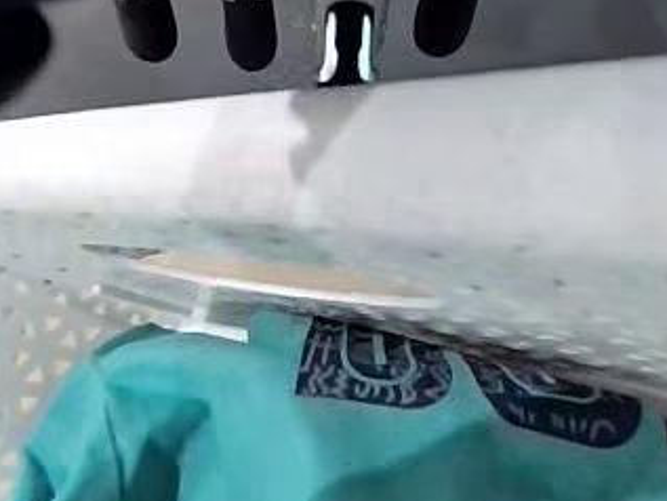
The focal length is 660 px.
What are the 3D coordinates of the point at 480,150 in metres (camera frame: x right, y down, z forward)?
(0.021, -0.014, 0.093)

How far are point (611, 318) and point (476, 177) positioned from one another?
0.174 ft

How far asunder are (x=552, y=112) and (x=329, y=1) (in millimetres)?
59

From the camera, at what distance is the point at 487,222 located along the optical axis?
0.09 meters

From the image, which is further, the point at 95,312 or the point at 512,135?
the point at 95,312

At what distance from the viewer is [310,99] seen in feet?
0.37

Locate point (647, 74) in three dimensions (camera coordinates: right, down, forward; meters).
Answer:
(0.041, -0.023, 0.084)

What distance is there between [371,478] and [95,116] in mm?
110

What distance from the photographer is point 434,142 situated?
0.10 m

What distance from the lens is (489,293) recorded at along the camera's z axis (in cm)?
13.0

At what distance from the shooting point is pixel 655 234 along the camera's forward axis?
0.08 m

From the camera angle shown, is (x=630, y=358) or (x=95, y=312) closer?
(x=630, y=358)

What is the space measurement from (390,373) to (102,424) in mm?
97

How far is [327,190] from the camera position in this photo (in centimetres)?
10.6

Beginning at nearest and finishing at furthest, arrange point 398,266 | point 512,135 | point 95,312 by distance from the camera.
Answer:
point 512,135, point 398,266, point 95,312

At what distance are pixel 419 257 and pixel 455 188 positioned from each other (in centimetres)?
2.4

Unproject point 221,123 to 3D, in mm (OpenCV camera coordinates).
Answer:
(-21, -24, 122)

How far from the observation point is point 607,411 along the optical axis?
0.616 feet

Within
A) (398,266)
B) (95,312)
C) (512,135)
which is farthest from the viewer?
(95,312)

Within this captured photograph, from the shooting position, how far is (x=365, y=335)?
200 millimetres

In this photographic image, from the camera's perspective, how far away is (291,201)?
110 mm
